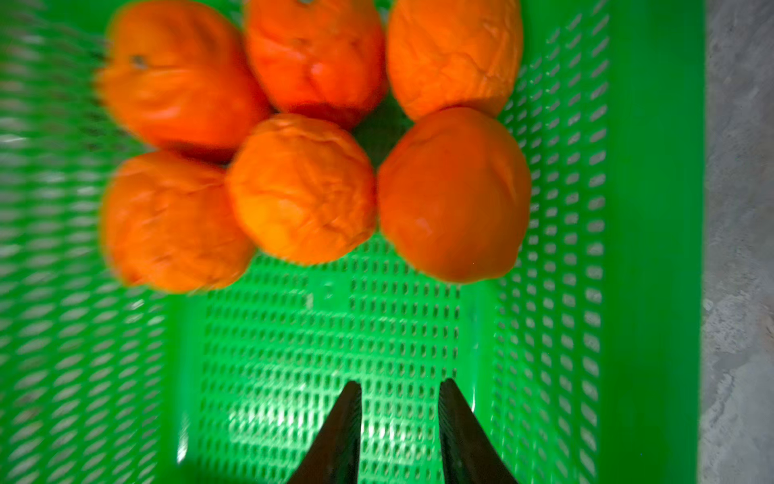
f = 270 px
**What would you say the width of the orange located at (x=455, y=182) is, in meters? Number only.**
0.065

